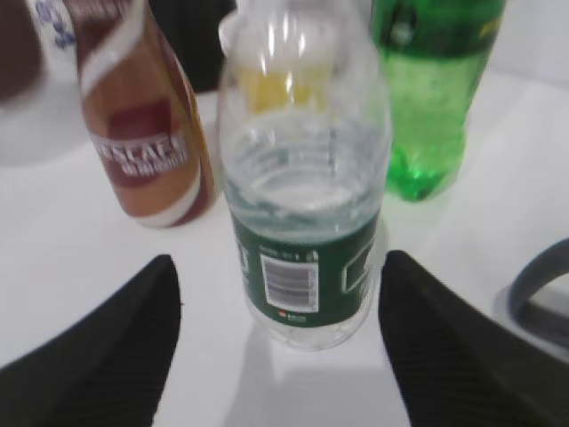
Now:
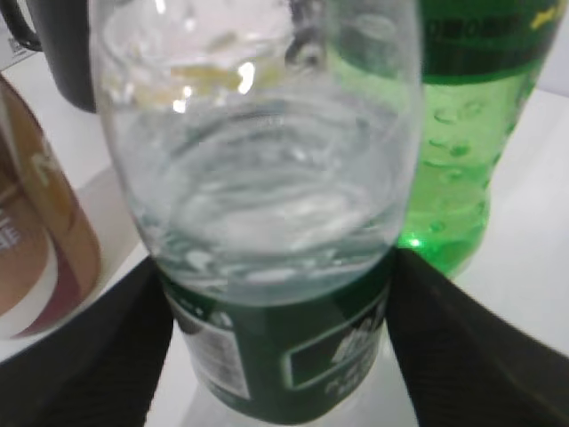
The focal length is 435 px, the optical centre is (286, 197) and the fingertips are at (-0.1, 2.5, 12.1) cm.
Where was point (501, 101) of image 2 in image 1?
[466, 72]
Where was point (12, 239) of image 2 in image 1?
[184, 157]
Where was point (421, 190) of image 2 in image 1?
[423, 129]
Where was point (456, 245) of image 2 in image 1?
[443, 170]
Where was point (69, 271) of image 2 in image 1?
[203, 187]
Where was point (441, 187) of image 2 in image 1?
[434, 126]
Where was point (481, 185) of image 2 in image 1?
[458, 124]
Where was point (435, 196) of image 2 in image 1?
[431, 132]
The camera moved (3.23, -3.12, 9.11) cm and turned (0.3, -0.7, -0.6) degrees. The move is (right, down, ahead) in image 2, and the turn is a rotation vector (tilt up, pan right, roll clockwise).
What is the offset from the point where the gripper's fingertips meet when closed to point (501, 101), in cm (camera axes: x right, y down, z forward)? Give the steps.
In image 1: (466, 72)
Lens distortion: small
With the camera's turn undone = (466, 72) rotated by (-0.3, 0.7, 0.6) degrees = (473, 76)
Parallax in x = 473 - 501 = -28 px
Pixels from centre = 473 - 286 = 187 px
Depth = (focal length · move right - pixels from centre · move ahead) / parallax = (435 · 3.23 - 187 · 9.11) / (-28) = (1405.05 - 1703.57) / (-28) = -298.52 / (-28) = 10.7 cm
Right of the camera = (x - centre x) · depth / focal length = (501 - 286) · 10.7 / 435 = 5.3 cm
Down from the camera = (y - centre y) · depth / focal length = (101 - 197) · 10.7 / 435 = -2.4 cm
Offset = (right, down, depth) - fingertips = (5.3, -2.4, 10.7) - (-0.1, 2.5, 12.1) = (5.4, -4.9, -1.4) cm
Would the fingertips close on that exact spot? no
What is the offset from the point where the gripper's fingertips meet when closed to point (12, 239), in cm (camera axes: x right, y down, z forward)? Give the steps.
In image 1: (184, 157)
Lens distortion: small
With the camera's turn undone = (184, 157) rotated by (-0.3, 0.7, 0.6) degrees = (190, 158)
Parallax in x = 190 - 12 = 178 px
Pixels from centre = 190 - 286 = -96 px
Depth = (focal length · move right - pixels from centre · move ahead) / parallax = (435 · 3.23 - (-96) · 9.11) / 178 = (1405.05 - (-874.56)) / 178 = 2279.61 / 178 = 12.8 cm
Right of the camera = (x - centre x) · depth / focal length = (12 - 286) · 12.8 / 435 = -8.1 cm
Down from the camera = (y - centre y) · depth / focal length = (239 - 197) · 12.8 / 435 = 1.2 cm
Offset = (right, down, depth) - fingertips = (-8.1, 1.2, 12.8) - (-0.1, 2.5, 12.1) = (-8.0, -1.3, 0.7) cm
Would the fingertips close on that exact spot? no
